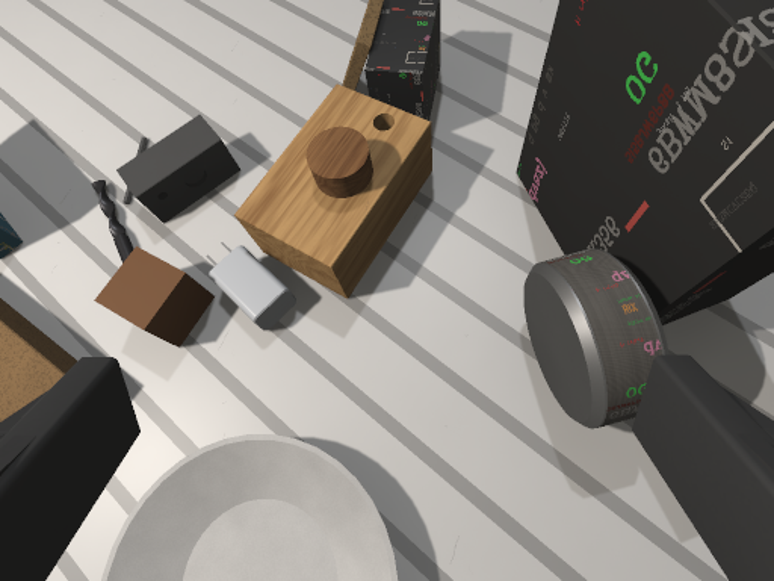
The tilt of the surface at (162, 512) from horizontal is 36 degrees.
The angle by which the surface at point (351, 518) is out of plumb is 54 degrees.
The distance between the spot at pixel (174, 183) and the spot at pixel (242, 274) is 89 mm.
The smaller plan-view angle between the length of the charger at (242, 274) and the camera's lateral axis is 44 degrees.
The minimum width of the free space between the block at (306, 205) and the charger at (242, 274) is 7 mm.
